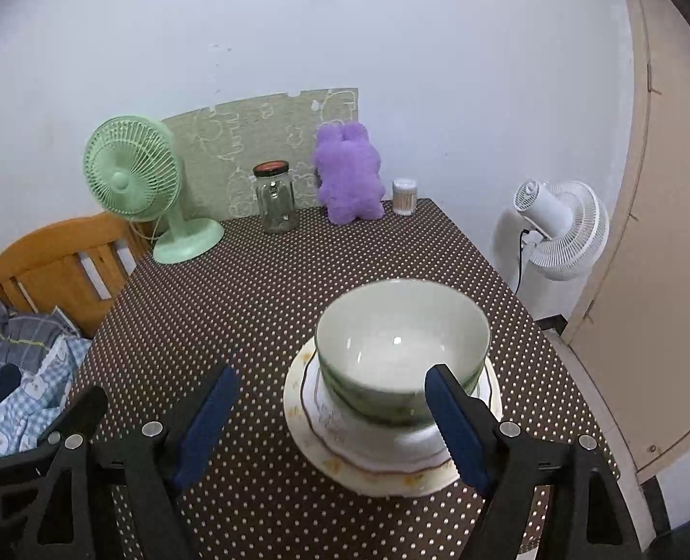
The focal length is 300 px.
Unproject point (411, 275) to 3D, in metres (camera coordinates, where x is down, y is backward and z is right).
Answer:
(-0.008, -0.475, 0.108)

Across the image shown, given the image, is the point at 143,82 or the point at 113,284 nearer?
the point at 143,82

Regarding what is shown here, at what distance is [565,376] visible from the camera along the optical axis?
0.29 meters

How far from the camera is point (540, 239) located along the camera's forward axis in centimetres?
67.3

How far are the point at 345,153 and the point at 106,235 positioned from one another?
653 millimetres

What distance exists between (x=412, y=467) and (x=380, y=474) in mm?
25

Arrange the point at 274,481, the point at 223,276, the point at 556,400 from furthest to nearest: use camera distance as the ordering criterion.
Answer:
the point at 223,276
the point at 556,400
the point at 274,481

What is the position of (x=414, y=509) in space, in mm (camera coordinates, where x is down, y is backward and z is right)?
(203, -203, 65)

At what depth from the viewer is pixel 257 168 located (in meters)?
0.54

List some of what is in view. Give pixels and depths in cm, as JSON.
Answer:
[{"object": "green-banded bowls", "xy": [403, 345], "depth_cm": 23.8}, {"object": "scalloped plate", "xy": [332, 423], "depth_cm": 23.3}, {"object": "cream plate", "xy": [299, 413], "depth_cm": 24.6}]

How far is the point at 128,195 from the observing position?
0.40 meters

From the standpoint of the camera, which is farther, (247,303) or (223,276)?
(223,276)

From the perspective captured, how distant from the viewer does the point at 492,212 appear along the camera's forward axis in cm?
80.2

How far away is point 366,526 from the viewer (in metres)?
0.19

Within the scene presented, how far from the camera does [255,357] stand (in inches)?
13.83

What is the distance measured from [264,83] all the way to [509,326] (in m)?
0.65

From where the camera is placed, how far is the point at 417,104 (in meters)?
0.60

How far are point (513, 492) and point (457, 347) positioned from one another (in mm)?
173
